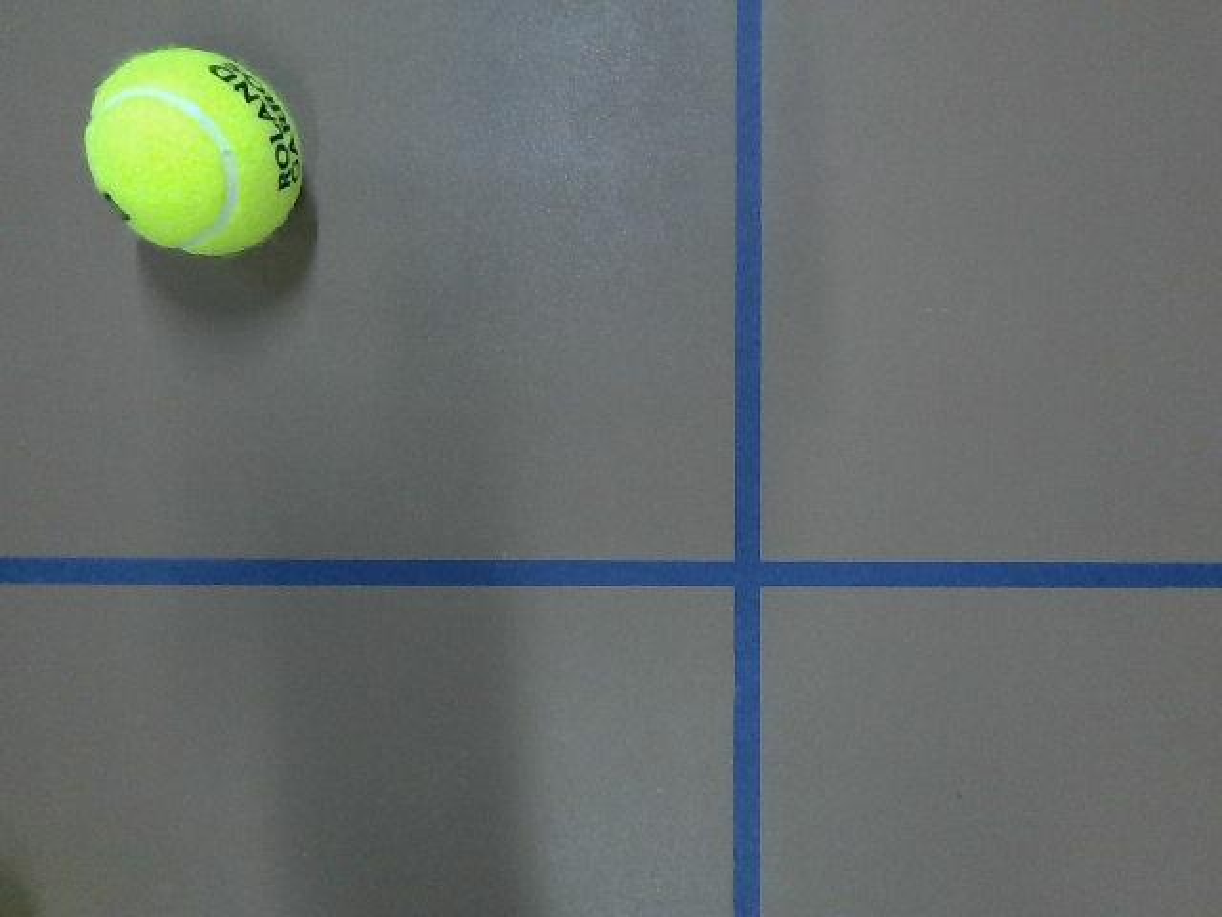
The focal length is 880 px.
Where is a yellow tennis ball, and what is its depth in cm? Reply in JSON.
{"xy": [193, 144], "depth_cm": 28.1}
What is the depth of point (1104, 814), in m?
0.341
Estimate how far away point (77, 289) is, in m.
0.339
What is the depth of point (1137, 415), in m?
0.350
